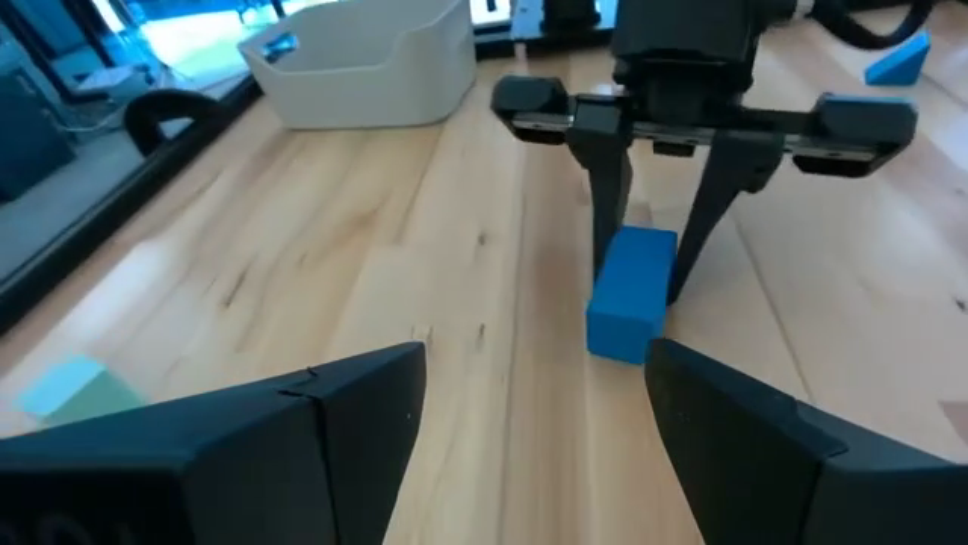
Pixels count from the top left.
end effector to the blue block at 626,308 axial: 3.7 inches
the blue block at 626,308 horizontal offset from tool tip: right 1.9 inches
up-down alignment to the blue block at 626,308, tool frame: down 1.1 inches
